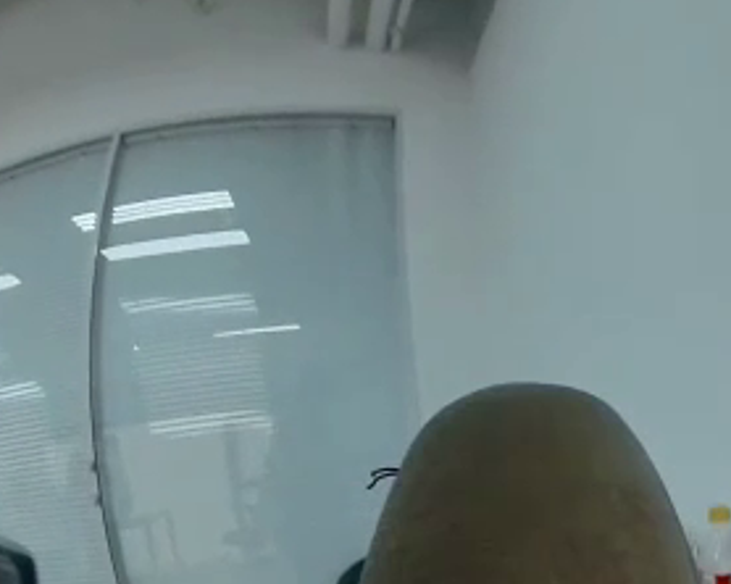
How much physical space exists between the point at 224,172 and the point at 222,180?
0.117 feet

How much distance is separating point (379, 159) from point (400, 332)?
0.706m

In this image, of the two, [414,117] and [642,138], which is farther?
[414,117]

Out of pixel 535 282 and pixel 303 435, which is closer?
pixel 535 282

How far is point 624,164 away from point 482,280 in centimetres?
80.0

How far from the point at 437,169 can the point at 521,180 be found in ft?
1.920

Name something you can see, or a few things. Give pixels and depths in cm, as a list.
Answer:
- panes (222, 390): 138.5 cm

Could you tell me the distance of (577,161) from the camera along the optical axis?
0.798 meters

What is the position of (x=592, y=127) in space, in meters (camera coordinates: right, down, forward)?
(0.413, -0.362, 0.738)

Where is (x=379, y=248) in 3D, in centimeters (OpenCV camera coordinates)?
(5.0, -15.5, 154.3)

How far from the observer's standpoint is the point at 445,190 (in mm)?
1612

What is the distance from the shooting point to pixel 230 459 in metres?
1.302

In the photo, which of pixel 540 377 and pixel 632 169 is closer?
pixel 632 169

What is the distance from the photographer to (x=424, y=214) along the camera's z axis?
157.7 cm

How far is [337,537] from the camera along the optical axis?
1189mm

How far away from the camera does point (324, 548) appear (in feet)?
3.864

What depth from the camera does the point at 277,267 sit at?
152.9 cm

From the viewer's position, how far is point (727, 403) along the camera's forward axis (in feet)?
1.121
